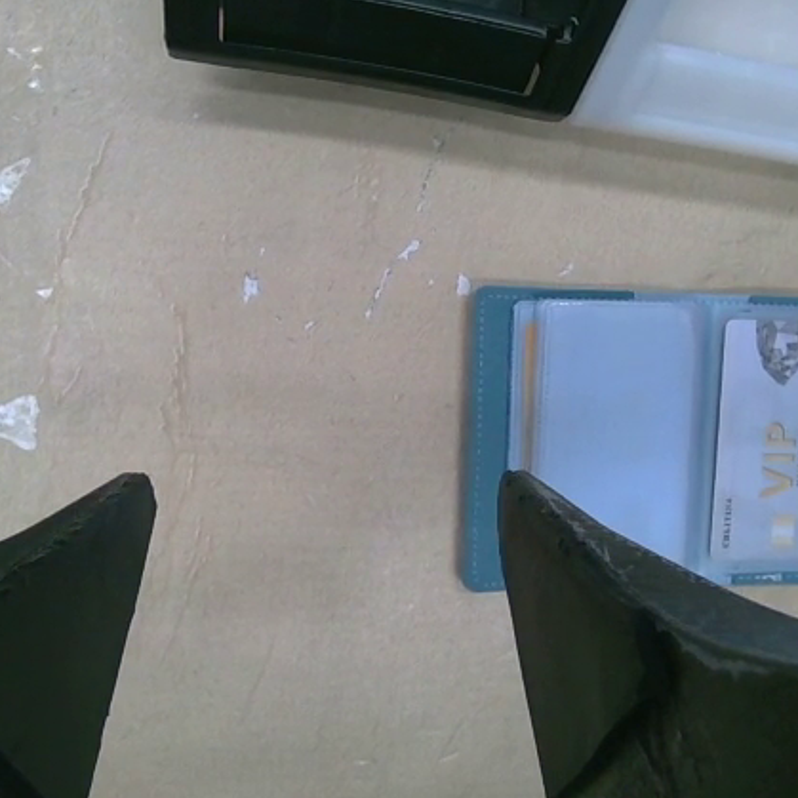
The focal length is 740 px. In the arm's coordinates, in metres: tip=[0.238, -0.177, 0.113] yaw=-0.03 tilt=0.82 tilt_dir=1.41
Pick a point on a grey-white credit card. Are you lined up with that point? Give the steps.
Grey-white credit card: at (797, 376)
Spot straight below the gripper: (295, 433)
Gap right in the image ≈ 0.176 m
Gap up in the image ≈ 0.018 m
Image right, in the arm's axes = (cos(yaw), sin(yaw)) = (cos(-0.03), sin(-0.03)) = (1.000, -0.030)
Image up, in the arm's axes = (-sin(yaw), cos(yaw)) = (0.030, 1.000)
Move = gap right × image right + gap up × image up = 0.176 × (1.000, -0.030) + 0.018 × (0.030, 1.000) = (0.177, 0.013) m
New position = tip + move = (0.238, -0.177) + (0.177, 0.013) = (0.415, -0.164) m
Distance to move = √(0.177² + 0.013²) = 0.177 m
Lined up (within 0.02 m)? 0.177 ≥ 0.02, so no
